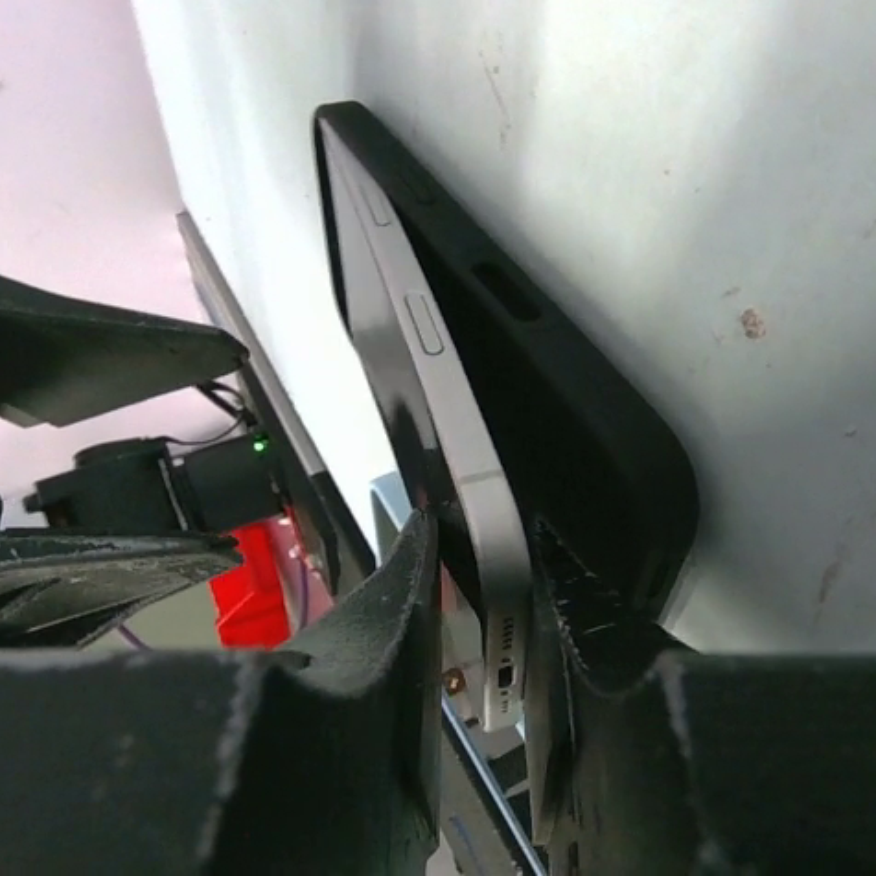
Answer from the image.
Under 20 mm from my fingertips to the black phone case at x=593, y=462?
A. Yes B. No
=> B
